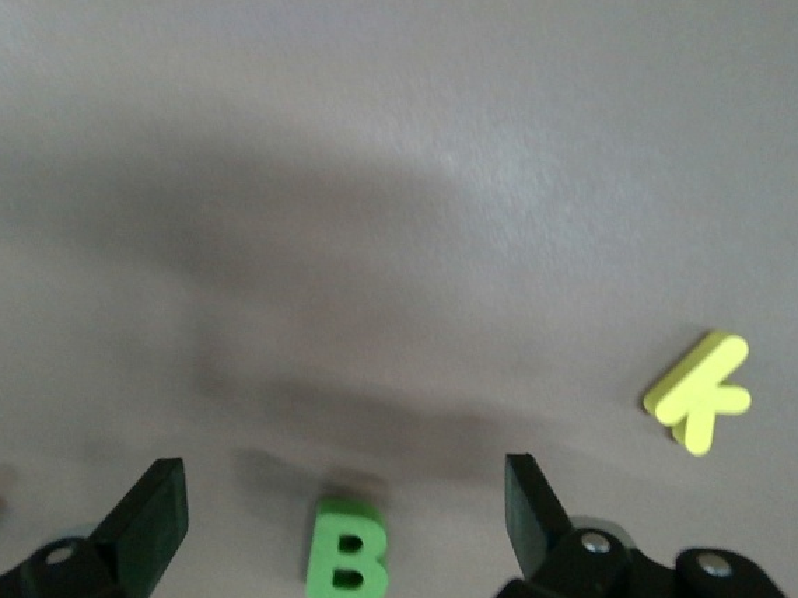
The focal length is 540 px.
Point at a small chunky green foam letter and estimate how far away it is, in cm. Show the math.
Pixel: (346, 566)
Edge pixels: (311, 550), (385, 550)
Apparent size = 385 − 311 = 74 px
True size ≈ 2.2 cm
Distance from the camera = focal length × true size / apparent size = 540 × 2.2 / 74 = 16.1 cm
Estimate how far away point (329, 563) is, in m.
0.16
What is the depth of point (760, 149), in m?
0.16
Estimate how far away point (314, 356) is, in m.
0.16
